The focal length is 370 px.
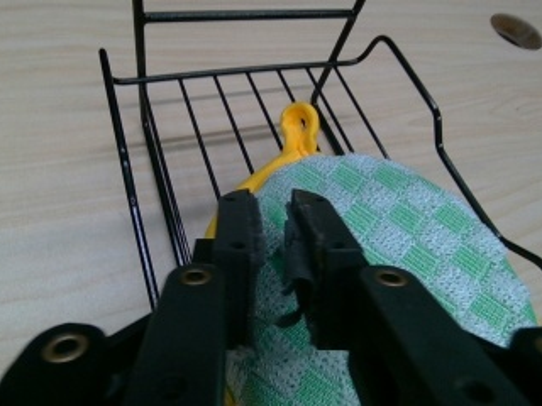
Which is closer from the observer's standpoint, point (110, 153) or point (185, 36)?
point (110, 153)

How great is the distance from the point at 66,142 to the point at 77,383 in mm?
161

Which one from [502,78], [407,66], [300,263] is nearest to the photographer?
[300,263]

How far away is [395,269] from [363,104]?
19.5 centimetres

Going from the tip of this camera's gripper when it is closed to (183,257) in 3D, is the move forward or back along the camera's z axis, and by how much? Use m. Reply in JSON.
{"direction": "forward", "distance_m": 0.051}

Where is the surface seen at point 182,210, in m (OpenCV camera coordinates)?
(-0.044, 0.004, 0.178)

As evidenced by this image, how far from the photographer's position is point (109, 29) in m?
0.225

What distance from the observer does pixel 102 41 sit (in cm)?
21.9

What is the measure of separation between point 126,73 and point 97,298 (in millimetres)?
134

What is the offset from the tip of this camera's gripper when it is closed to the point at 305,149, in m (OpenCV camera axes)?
(0.016, -0.032, 0.054)

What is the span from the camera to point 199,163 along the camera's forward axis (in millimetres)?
194

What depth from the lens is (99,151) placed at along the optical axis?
18.2 cm

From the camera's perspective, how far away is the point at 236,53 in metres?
0.242

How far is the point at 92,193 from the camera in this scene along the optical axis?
17.0 centimetres

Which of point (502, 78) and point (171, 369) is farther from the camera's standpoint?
point (502, 78)

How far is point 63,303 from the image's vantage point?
0.474ft

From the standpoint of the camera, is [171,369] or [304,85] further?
[304,85]

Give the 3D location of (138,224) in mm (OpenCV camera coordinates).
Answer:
(-45, 7, 121)

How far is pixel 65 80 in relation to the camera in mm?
198

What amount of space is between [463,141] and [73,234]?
24.3cm

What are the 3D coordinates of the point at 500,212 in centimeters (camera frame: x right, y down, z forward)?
(13.7, 0.6, 23.2)

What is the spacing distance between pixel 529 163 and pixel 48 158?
0.972 feet

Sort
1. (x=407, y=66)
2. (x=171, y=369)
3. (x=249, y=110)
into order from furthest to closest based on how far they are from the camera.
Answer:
(x=249, y=110) > (x=407, y=66) > (x=171, y=369)

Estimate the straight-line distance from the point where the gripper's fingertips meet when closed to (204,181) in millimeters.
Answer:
84

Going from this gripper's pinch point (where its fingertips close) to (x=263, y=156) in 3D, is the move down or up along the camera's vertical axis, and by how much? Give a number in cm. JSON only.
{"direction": "up", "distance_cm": 3.4}

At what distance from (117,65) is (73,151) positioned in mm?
67

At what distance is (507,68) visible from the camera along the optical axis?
312mm
